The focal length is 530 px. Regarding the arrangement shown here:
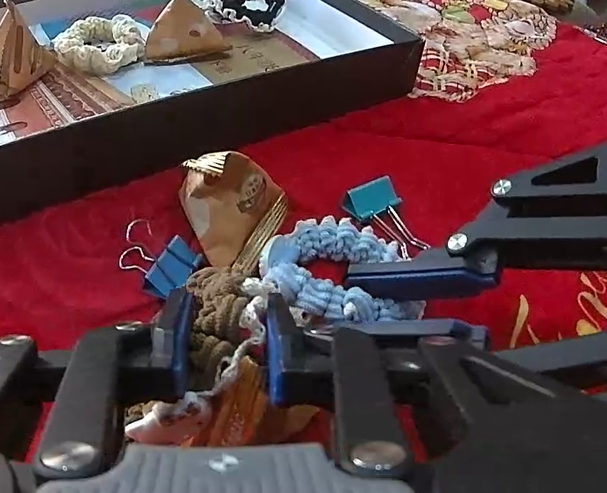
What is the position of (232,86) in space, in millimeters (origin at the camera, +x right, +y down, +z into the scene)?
(-34, -78, 249)

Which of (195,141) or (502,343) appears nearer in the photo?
(502,343)

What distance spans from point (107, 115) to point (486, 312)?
0.614ft

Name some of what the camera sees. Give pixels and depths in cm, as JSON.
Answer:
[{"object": "brown scrunchie", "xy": [215, 315], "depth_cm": 14.0}, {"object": "black box", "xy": [119, 180], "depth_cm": 24.6}]

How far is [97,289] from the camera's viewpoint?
0.669 feet

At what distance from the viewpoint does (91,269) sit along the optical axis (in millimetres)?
210

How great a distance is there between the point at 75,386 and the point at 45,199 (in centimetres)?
17.8

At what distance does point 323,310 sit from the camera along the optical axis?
0.195 metres

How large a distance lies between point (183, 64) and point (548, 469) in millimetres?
324

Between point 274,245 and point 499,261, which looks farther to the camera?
point 274,245

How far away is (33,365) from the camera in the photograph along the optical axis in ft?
0.286

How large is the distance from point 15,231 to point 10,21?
0.138 m

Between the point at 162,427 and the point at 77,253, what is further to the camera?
the point at 77,253

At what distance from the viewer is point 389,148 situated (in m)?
0.295

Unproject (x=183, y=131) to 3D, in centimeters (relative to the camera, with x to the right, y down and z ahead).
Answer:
(-5.8, -5.6, 25.0)

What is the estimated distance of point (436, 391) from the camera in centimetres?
8.7

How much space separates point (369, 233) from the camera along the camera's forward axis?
8.92 inches

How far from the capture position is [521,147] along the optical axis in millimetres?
313
